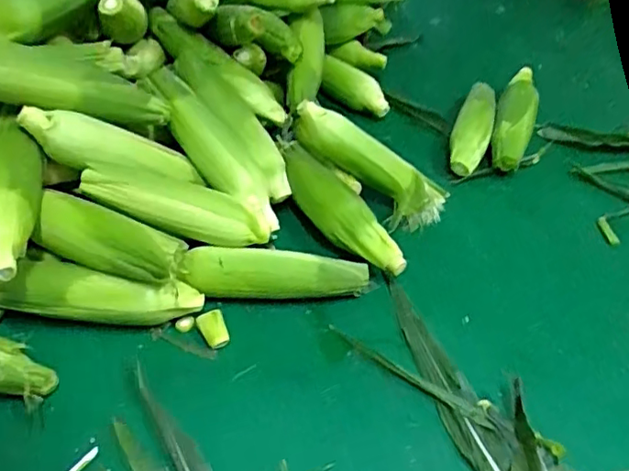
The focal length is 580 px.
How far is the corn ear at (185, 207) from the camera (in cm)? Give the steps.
Edges: (80, 180), (270, 234)
Physical size ≈ 20.9 cm
Apparent size = sqrt((270 - 80)^2 + (234 - 180)^2) = 198 px
Depth = focal length * physical size / apparent size = 580 * 20.9 / 198 = 61.2 cm
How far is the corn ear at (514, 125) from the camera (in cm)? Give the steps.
Edges: (525, 66), (505, 172)
Physical size ≈ 17.0 cm
Apparent size = sqrt((525 - 505)^2 + (172 - 66)^2) = 108 px
Depth = focal length * physical size / apparent size = 580 * 17.0 / 108 = 91.3 cm
